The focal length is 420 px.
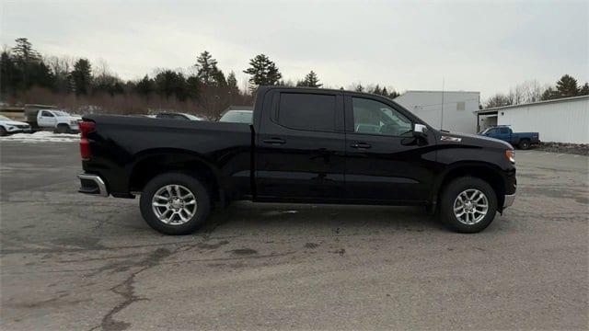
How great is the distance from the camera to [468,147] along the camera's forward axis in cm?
592

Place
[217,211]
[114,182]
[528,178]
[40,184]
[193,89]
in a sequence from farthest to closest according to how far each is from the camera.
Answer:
[193,89], [528,178], [40,184], [217,211], [114,182]

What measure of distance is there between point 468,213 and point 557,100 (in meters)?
31.4

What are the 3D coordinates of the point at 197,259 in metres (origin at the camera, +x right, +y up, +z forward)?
(-1.11, -1.08, 4.86)

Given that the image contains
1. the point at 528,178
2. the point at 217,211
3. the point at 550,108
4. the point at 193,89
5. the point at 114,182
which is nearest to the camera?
the point at 114,182

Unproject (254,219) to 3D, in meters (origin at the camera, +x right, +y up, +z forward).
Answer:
(-0.63, -0.85, 6.70)

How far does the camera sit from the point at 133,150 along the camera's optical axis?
5539mm

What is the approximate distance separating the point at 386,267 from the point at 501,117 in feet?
138

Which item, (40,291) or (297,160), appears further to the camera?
(297,160)

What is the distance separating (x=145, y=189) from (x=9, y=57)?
91.7 meters

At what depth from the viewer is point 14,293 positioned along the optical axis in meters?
3.92

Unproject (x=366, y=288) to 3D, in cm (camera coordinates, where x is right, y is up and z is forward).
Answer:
(70, -119, 411)

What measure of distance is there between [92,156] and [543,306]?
535 cm

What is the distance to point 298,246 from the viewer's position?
534 centimetres

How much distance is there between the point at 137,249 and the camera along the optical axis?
5.17 metres

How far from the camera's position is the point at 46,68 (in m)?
77.9

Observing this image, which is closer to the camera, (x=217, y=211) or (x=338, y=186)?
(x=338, y=186)

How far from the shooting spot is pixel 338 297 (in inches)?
153

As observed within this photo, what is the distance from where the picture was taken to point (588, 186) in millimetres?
11133

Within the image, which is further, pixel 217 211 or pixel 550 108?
pixel 550 108

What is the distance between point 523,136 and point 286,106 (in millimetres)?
30796

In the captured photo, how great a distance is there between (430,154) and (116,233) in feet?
14.6

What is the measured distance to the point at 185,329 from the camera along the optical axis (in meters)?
3.29
